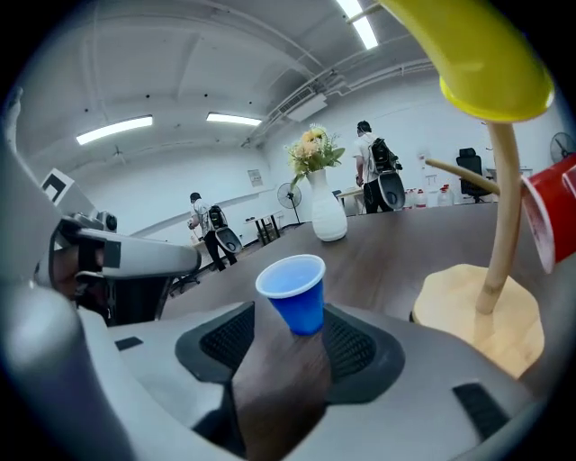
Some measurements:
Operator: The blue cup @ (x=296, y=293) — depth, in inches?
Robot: 4 inches
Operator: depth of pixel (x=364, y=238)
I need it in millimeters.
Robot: 320 millimeters
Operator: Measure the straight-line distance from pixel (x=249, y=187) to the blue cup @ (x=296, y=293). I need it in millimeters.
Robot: 4075 millimeters
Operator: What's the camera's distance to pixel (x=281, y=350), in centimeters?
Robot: 12 centimeters
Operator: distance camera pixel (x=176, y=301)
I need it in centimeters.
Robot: 29 centimeters
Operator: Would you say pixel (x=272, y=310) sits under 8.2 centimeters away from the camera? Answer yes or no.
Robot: no
